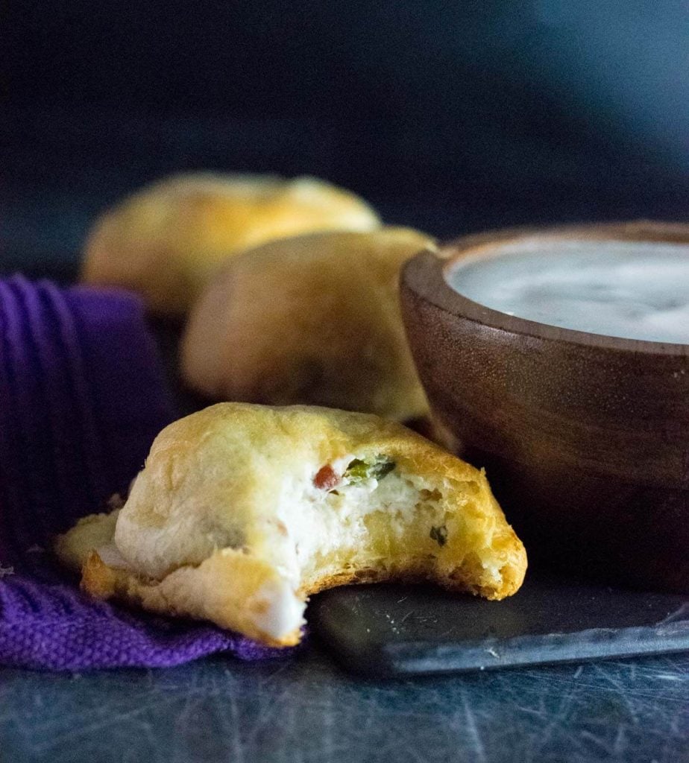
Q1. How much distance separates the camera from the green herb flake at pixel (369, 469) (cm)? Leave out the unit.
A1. 33.0

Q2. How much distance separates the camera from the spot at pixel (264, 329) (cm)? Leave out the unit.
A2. 43.4

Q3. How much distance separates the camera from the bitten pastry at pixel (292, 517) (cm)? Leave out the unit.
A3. 31.6

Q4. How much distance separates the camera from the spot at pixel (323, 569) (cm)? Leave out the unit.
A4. 32.6

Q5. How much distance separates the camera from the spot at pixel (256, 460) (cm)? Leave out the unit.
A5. 31.6

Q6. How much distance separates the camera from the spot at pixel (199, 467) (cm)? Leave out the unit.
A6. 31.6

